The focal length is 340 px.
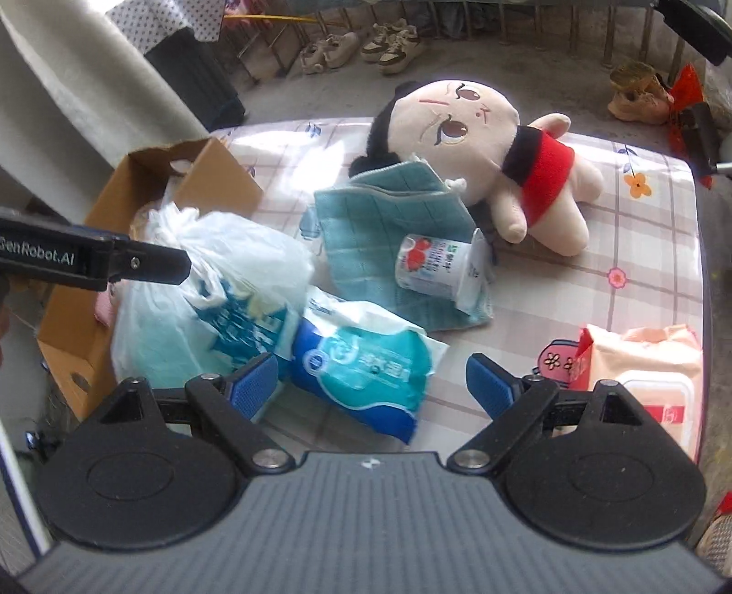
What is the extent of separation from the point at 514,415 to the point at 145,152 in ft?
2.106

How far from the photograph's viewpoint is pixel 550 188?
0.850 ft

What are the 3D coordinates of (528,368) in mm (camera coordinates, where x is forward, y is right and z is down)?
(268, 139, 62)

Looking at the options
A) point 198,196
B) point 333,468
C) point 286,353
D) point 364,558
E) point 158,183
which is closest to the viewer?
point 364,558

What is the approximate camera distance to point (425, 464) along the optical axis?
0.065 m

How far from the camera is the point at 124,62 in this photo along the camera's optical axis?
2.198 feet

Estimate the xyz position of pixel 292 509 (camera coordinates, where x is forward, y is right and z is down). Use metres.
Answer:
(0.050, -0.013, 0.037)

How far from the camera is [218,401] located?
8.8 centimetres

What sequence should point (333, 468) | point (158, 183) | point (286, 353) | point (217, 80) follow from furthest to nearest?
point (217, 80) > point (158, 183) > point (286, 353) > point (333, 468)

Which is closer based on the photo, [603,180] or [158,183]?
[603,180]

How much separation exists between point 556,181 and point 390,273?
176 millimetres

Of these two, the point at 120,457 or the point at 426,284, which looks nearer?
the point at 120,457

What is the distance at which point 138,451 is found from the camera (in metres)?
0.056

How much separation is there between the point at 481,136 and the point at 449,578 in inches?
12.02

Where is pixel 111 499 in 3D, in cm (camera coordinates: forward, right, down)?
(4.3, -4.9, 3.9)

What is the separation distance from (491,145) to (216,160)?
33.2cm

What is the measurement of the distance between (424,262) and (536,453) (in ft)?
0.724

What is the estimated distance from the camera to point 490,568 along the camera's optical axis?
0.121 feet

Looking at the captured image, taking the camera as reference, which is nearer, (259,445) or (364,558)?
(364,558)

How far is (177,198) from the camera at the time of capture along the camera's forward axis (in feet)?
1.137

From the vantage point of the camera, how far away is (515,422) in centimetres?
7.8

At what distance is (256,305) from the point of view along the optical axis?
0.255 meters

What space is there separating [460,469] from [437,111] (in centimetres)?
30.3
